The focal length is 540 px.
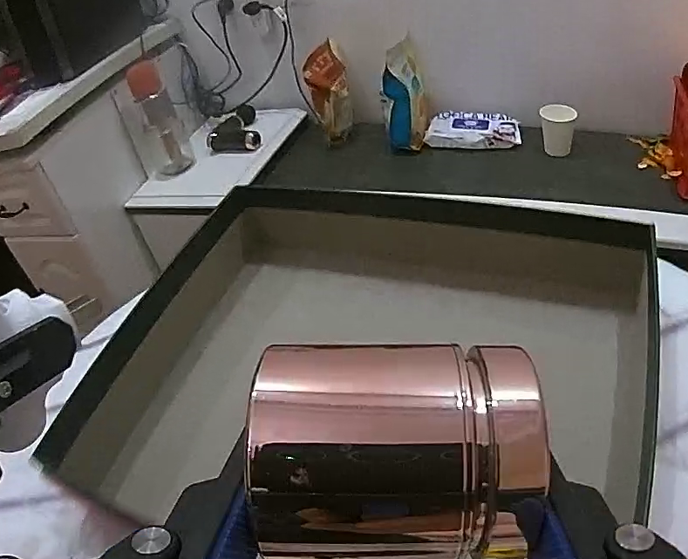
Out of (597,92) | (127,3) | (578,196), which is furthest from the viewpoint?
(127,3)

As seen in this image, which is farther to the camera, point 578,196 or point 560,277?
point 578,196

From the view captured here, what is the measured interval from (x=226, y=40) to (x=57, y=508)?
1.17 meters

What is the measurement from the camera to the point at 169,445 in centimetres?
29.3

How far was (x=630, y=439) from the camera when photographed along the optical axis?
0.721 ft

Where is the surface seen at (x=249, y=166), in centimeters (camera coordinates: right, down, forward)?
(-19.9, -23.8, 110.5)

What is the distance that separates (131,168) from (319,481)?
3.915 feet

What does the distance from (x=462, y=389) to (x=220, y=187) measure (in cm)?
104.2

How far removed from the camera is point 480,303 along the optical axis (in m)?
0.32

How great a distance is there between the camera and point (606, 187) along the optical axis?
89.3 centimetres

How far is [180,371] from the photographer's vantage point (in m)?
0.33

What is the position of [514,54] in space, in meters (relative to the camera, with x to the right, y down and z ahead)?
(0.344, -0.470, 1.004)

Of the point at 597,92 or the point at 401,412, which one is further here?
the point at 597,92

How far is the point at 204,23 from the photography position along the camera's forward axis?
1.17 m

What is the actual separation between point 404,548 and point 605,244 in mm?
258

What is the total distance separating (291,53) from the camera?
3.837 feet

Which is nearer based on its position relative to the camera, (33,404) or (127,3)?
(33,404)

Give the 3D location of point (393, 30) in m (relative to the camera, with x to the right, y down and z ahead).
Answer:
(0.098, -0.533, 1.059)

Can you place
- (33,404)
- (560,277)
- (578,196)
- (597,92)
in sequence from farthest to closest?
(597,92) → (578,196) → (560,277) → (33,404)

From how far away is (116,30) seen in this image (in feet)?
3.47

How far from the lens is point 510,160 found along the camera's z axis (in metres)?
1.01

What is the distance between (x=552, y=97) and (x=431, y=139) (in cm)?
27.9

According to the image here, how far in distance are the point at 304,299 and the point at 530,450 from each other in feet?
0.92
